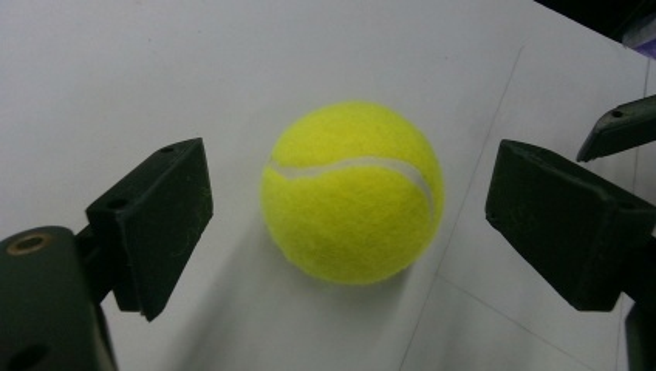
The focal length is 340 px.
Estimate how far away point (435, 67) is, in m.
0.218
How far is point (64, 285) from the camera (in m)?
0.054
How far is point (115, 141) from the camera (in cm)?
15.3
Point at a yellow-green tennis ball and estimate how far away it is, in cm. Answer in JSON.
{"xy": [351, 190], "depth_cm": 9.7}
